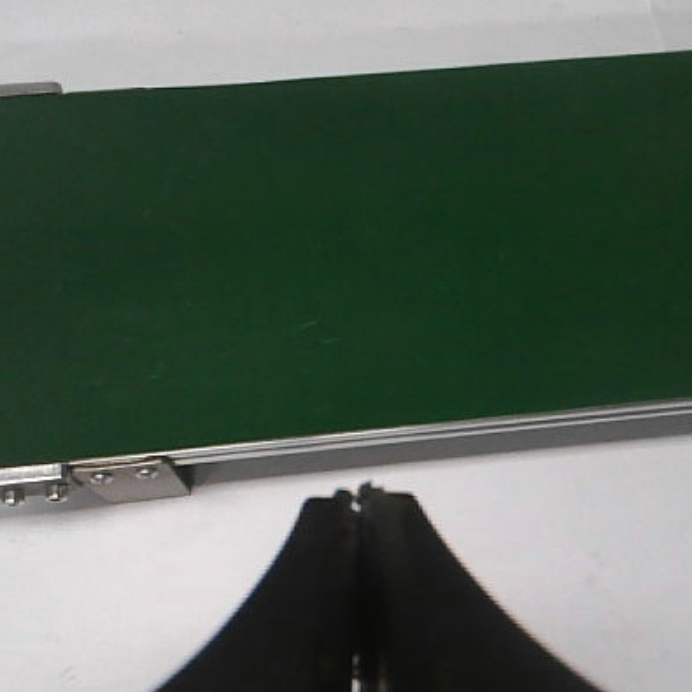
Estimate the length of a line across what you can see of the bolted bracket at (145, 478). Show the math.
True size: about 3.9 cm
Endpoints: (76, 483), (185, 476)
Size in the image = sqrt((185 - 76)^2 + (483 - 476)^2) = 109 px
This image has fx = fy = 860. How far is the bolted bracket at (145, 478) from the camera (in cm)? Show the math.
Distance = focal length * true size / size in the image = 860 * 3.9 / 109 = 30.8 cm
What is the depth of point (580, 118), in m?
0.351
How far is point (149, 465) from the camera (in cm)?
30.5
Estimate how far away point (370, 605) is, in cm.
9.8
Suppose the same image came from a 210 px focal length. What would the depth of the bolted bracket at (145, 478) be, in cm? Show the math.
Distance = focal length * true size / size in the image = 210 * 3.9 / 109 = 7.5 cm
